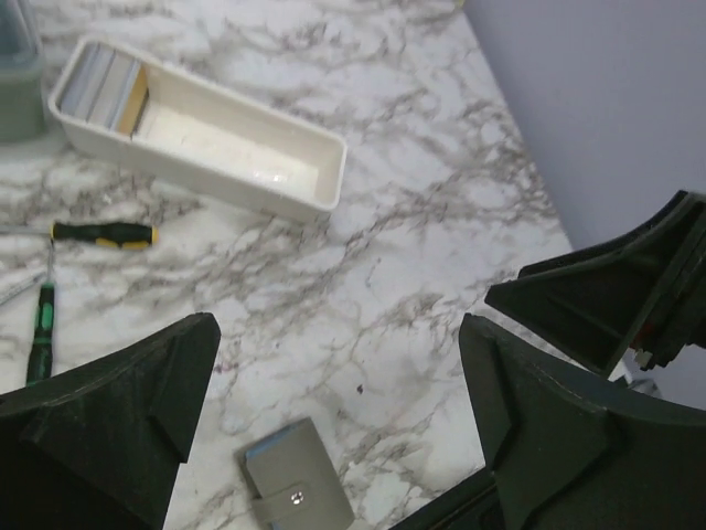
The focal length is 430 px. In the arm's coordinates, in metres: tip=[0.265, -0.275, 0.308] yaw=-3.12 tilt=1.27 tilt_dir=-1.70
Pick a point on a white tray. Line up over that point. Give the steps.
White tray: at (206, 138)
Going straight down, the gripper lands at: (208, 394)
Error right in the image ≈ -0.036 m
Error up in the image ≈ 0.272 m
Image right, in the arm's axes = (cos(yaw), sin(yaw)) = (cos(-3.12), sin(-3.12)) = (-1.000, -0.022)
Image up, in the arm's axes = (-sin(yaw), cos(yaw)) = (0.022, -1.000)
Move = error right × image right + error up × image up = -0.036 × (-1.000, -0.022) + 0.272 × (0.022, -1.000) = (0.042, -0.271) m
Goal = tip + move = (0.265, -0.275) + (0.042, -0.271) = (0.307, -0.546) m
Length of the move = √(0.042² + (-0.271)²) = 0.274 m
Lined up already (within 0.02 m)? 0.274 ≥ 0.02, so no
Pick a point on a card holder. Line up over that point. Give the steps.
Card holder: at (288, 468)
Going straight down, the gripper lands at: (208, 394)
Error right in the image ≈ 0.075 m
Error up in the image ≈ -0.064 m
Image right, in the arm's axes = (cos(yaw), sin(yaw)) = (cos(-3.12), sin(-3.12)) = (-1.000, -0.022)
Image up, in the arm's axes = (-sin(yaw), cos(yaw)) = (0.022, -1.000)
Move = error right × image right + error up × image up = 0.075 × (-1.000, -0.022) + (-0.064) × (0.022, -1.000) = (-0.076, 0.062) m
Goal = tip + move = (0.265, -0.275) + (-0.076, 0.062) = (0.189, -0.213) m
Length of the move = √((-0.076)² + 0.062²) = 0.098 m
Lined up already (within 0.02 m)? 0.098 ≥ 0.02, so no
